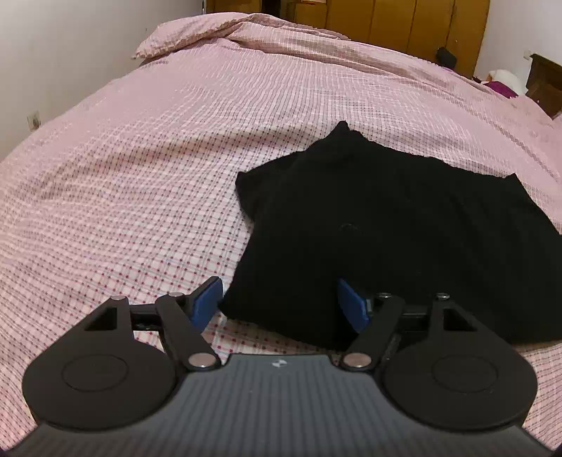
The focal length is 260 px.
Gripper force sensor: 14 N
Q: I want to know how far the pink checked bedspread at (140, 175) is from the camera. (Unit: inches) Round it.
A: It's roughly 10 inches from the lens.
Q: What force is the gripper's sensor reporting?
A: 14 N
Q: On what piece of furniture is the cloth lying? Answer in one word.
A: Bed
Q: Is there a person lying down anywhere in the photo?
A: No, there isn't.
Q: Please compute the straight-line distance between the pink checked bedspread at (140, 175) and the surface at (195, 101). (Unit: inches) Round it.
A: Somewhere around 8 inches.
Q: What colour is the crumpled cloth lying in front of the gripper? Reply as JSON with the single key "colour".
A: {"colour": "black"}
